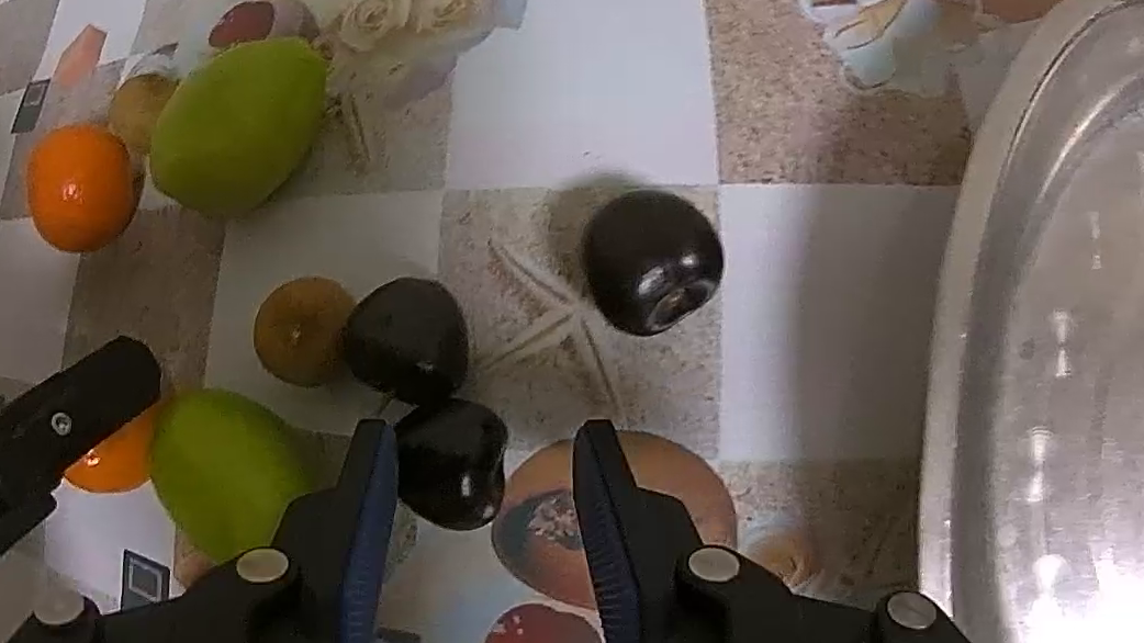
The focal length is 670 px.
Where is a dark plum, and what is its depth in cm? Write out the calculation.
Position in the image: (450, 462)
Endpoints: (451, 399), (451, 530)
Apparent size = 530 − 399 = 131 px
True size ≈ 2.7 cm
Distance = focal length × true size ÷ apparent size = 670 × 2.7 ÷ 131 = 13.8 cm
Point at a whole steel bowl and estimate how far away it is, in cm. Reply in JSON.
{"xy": [1030, 194], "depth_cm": 10.9}
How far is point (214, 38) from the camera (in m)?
0.207
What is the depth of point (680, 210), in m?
0.128
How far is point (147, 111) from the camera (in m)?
0.181
